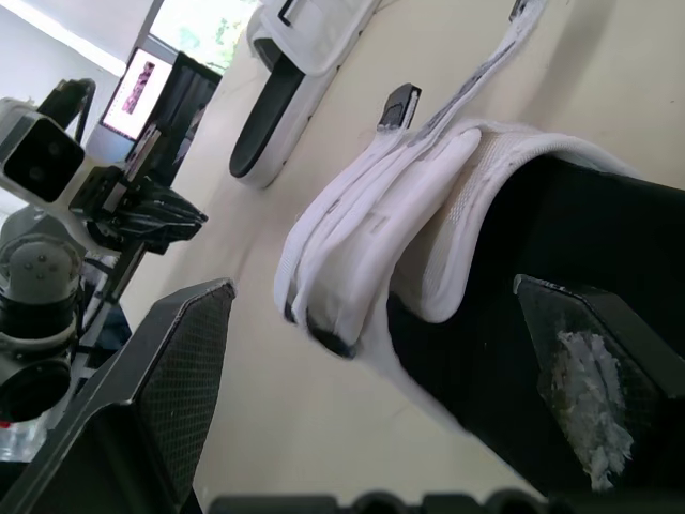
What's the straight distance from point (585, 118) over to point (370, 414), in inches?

5.8 in.

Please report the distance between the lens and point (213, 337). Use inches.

3.5 in.

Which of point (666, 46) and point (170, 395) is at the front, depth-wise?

Point (170, 395).

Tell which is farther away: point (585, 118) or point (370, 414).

Point (370, 414).

